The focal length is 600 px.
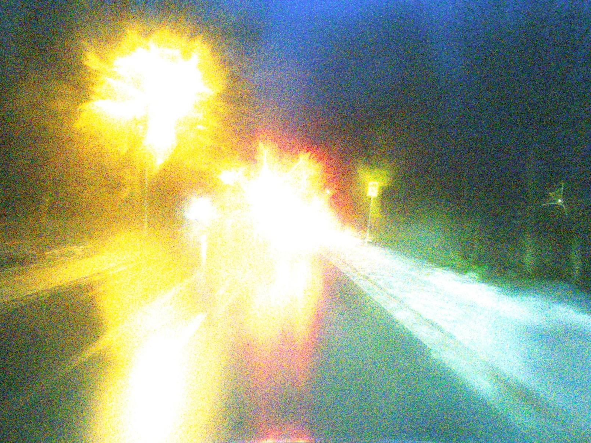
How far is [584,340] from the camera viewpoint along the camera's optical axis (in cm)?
724

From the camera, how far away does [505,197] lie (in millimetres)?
25509

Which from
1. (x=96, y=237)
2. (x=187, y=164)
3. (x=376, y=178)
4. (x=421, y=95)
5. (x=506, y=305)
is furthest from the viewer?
(x=187, y=164)

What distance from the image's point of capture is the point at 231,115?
4397 cm

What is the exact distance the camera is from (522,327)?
809cm

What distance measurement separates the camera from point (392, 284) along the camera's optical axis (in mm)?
13058

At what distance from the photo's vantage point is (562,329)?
7.83 metres

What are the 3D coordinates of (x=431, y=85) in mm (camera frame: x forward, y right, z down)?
(17080, 3900, -3736)

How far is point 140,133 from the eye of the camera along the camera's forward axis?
108ft

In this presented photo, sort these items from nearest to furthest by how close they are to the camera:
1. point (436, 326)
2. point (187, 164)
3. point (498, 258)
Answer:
point (436, 326) → point (498, 258) → point (187, 164)

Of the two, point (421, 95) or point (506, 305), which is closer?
point (506, 305)

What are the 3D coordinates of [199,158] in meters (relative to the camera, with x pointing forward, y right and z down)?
(55.65, -8.95, -5.61)

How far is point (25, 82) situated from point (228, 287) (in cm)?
1061

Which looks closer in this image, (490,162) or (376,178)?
(376,178)

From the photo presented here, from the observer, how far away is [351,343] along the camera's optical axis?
7.38 meters

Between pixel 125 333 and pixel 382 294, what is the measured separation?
5518 millimetres

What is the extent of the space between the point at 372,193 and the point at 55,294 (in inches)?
680

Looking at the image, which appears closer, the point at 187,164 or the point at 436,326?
the point at 436,326

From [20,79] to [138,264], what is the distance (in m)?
6.76

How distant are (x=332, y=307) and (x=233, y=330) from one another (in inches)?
103

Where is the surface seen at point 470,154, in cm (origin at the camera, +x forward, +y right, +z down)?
(2964, 874, -319)

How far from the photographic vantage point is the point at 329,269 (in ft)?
57.1

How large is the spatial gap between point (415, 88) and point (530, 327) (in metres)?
10.0
